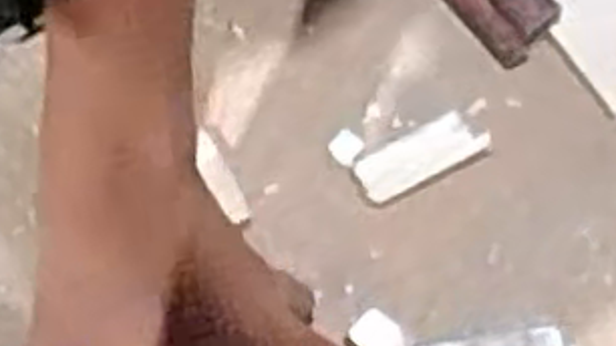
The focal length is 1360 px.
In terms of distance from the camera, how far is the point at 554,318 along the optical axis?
0.575 meters

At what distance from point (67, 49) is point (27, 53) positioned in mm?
146

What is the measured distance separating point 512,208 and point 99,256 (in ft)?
0.665

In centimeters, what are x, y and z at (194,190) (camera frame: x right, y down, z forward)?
(-4.1, 0.6, 49.1)

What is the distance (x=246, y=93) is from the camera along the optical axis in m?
0.611

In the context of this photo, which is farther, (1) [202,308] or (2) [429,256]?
(2) [429,256]

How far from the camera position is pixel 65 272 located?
1.526ft

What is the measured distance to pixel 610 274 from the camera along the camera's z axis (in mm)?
585

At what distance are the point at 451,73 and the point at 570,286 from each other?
0.354 feet

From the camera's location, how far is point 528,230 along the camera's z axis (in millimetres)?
589

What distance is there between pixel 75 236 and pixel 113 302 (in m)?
0.027

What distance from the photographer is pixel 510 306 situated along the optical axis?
1.890 ft

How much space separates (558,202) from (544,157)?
21 mm

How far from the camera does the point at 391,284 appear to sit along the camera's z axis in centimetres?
57.8

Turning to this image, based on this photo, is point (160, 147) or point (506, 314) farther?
point (506, 314)

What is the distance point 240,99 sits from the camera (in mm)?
610

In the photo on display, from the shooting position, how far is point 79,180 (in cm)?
46.2

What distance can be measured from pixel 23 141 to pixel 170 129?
0.139m

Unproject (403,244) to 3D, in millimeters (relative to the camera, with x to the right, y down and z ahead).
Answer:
(41, 31, 583)

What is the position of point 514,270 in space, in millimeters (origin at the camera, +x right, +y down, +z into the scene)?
(88, 42, 582)
